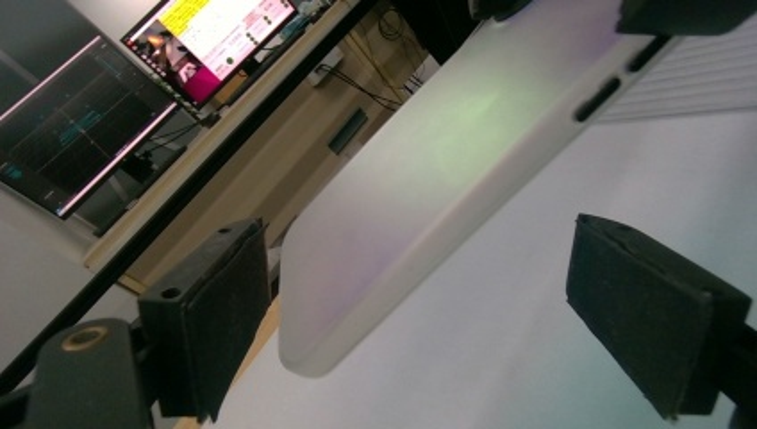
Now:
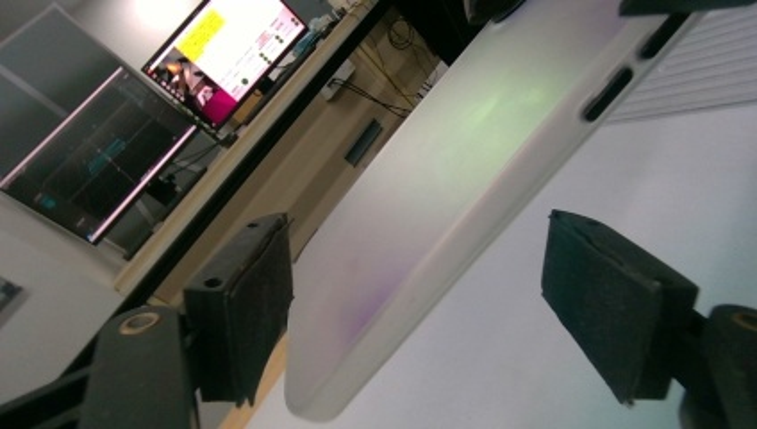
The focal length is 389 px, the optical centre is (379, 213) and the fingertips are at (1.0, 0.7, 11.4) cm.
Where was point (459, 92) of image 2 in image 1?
[458, 84]
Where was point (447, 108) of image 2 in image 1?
[445, 98]
